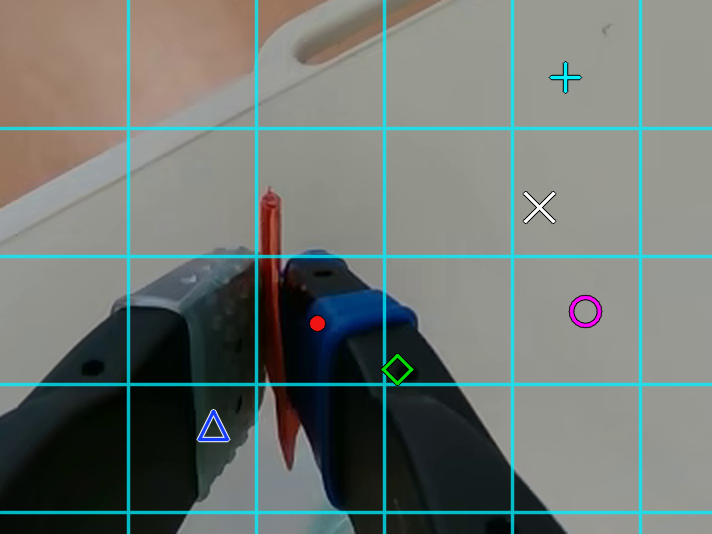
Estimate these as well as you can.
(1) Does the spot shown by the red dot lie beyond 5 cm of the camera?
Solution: yes
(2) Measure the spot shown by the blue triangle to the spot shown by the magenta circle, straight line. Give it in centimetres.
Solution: 20.5
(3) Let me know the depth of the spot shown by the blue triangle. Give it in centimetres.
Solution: 11.3
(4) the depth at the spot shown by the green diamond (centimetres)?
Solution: 9.3
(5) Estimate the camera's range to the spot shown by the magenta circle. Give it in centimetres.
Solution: 28.9
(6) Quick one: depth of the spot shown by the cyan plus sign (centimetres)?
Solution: 33.2
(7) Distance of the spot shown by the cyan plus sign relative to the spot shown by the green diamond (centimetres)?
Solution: 27.0
